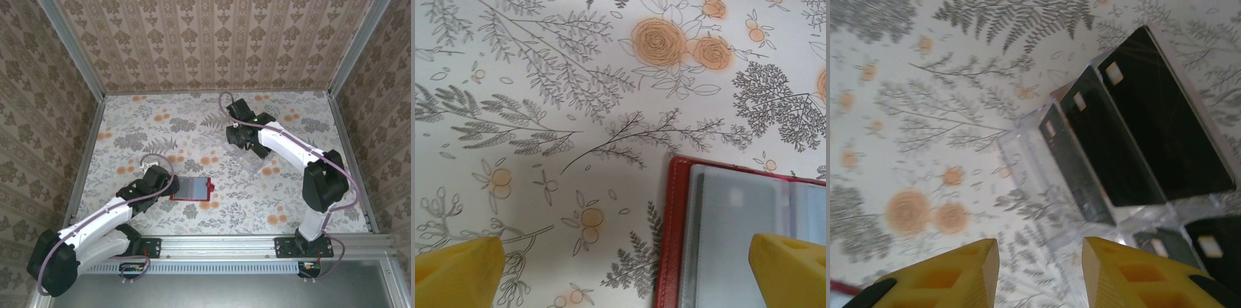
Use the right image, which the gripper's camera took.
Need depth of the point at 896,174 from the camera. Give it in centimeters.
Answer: 23.4 centimeters
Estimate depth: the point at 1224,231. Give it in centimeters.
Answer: 12.9 centimeters
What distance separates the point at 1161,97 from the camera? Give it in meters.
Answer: 0.123 meters
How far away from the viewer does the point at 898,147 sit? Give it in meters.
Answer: 0.236 meters
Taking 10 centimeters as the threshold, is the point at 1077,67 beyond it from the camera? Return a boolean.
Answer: True
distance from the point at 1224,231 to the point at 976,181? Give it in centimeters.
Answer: 18.4 centimeters
